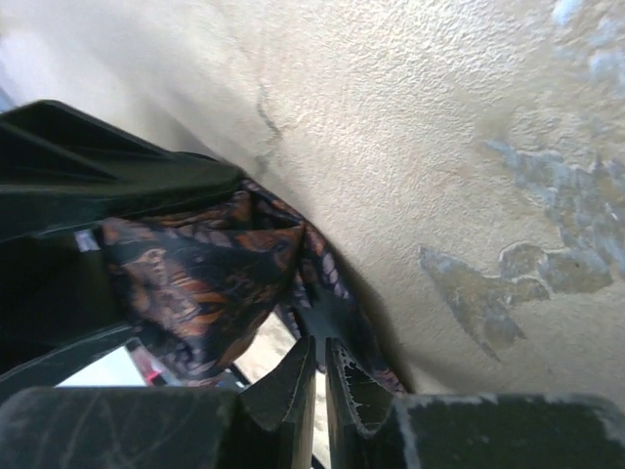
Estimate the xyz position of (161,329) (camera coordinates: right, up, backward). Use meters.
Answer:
(-0.050, -0.032, -0.141)

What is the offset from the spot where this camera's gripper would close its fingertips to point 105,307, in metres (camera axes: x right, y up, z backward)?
(-0.074, 0.012, -0.004)

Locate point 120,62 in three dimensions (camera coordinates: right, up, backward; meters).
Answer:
(-0.088, 0.079, -0.197)

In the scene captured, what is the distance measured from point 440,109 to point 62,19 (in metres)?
0.233

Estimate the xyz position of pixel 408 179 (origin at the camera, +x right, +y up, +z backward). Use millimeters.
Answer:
(22, 13, -98)

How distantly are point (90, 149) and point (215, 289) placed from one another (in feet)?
0.259

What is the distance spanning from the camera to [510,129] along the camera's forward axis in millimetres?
74

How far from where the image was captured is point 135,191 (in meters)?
0.133

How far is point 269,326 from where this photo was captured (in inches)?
8.99

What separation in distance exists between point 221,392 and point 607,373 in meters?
0.085

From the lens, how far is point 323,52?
98mm

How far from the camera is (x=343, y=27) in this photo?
9.0 centimetres

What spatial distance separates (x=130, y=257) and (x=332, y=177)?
0.068m

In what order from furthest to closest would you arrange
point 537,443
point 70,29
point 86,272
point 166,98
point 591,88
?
point 70,29, point 166,98, point 86,272, point 591,88, point 537,443

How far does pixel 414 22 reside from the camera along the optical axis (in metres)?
0.077

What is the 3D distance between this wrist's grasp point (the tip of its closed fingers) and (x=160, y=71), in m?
0.121

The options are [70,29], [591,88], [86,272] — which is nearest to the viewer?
[591,88]

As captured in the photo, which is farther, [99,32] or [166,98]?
[99,32]

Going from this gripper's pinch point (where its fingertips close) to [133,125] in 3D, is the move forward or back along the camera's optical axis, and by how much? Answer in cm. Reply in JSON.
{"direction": "forward", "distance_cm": 8.3}

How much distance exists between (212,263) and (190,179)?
0.034 metres

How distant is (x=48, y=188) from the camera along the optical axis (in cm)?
12.3

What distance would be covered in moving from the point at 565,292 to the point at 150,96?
0.179m

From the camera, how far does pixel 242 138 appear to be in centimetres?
14.7

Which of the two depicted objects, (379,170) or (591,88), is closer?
(591,88)

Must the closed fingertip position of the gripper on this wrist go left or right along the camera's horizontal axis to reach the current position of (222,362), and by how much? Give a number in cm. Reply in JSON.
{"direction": "left", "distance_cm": 3.3}

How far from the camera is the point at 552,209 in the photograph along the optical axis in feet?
0.245
